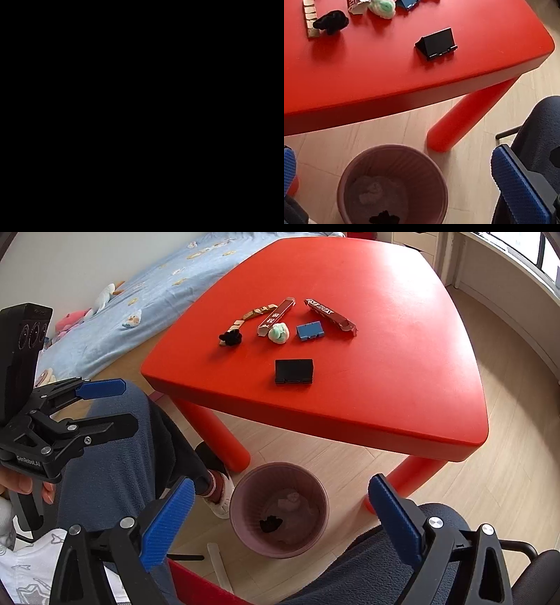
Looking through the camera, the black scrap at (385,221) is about 0.563m away.
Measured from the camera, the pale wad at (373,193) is 0.593m away.
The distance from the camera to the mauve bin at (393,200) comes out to 0.599m.
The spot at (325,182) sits 0.586m from the camera.
